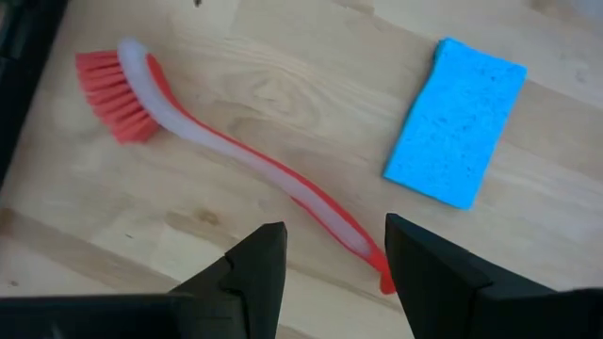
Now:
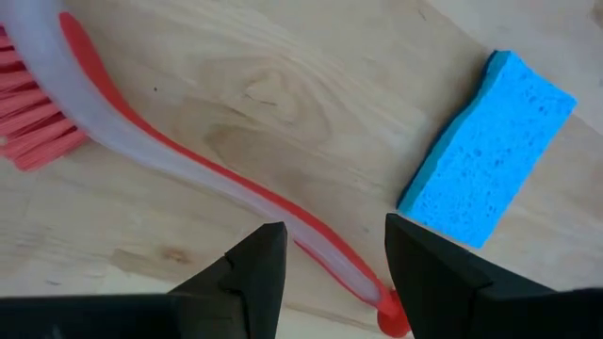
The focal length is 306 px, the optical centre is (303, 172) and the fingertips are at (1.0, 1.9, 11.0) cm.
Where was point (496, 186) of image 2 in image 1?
[468, 149]
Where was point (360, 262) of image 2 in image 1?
[356, 224]
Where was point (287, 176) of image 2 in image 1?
[289, 151]
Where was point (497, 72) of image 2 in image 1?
[440, 54]
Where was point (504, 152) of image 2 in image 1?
[469, 118]
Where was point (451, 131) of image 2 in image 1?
[415, 106]
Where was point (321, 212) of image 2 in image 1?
[318, 179]
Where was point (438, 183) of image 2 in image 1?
[410, 147]
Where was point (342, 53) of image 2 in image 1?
[320, 61]
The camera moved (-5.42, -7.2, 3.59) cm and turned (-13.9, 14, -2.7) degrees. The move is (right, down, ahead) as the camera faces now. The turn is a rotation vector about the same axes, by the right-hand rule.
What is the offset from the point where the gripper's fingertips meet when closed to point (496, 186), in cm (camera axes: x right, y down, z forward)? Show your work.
Match in image 1: (468, 149)
Lens distortion: small
With the camera's turn undone = (468, 149) rotated by (13.9, -14, 2.7) degrees = (388, 83)
Disparity in x = 388 − 496 = -108 px
Pixels from centre = 388 − 303 = 85 px
Depth = (focal length × move right − pixels from centre × move ahead) / disparity = (306 × (-5.42) − 85 × 3.59) / (-108) = (-1658.52 − 305.15) / (-108) = -1963.67 / (-108) = 18.2 cm
Right of the camera = (x − centre x) × depth / focal length = (496 − 303) × 18.2 / 306 = 11.5 cm
Down from the camera = (y − centre y) × depth / focal length = (186 − 172) × 18.2 / 306 = 0.8 cm
From the fingertips = (right, down, depth) − fingertips = (11.5, 0.8, 18.2) − (1.0, 1.9, 11.0) = (10.5, -1.1, 7.2) cm
Between the fingers? no
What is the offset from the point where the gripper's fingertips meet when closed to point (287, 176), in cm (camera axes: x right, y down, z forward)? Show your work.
Match in image 1: (289, 151)
Lens distortion: small
With the camera's turn undone = (289, 151) rotated by (13.9, -14, 2.7) degrees = (212, 68)
Disparity in y = 68 − 176 = -108 px
Pixels from centre = 68 − 172 = -104 px
Depth = (focal length × move down − pixels from centre × move ahead) / disparity = (306 × (-7.2) − (-104) × 3.59) / (-108) = (-2203.2 − (-373.36)) / (-108) = -1829.84 / (-108) = 16.9 cm
Right of the camera = (x − centre x) × depth / focal length = (287 − 303) × 16.9 / 306 = -0.9 cm
Down from the camera = (y − centre y) × depth / focal length = (176 − 172) × 16.9 / 306 = 0.2 cm
From the fingertips = (right, down, depth) − fingertips = (-0.9, 0.2, 16.9) − (1.0, 1.9, 11.0) = (-1.9, -1.7, 5.9) cm
Between the fingers? no
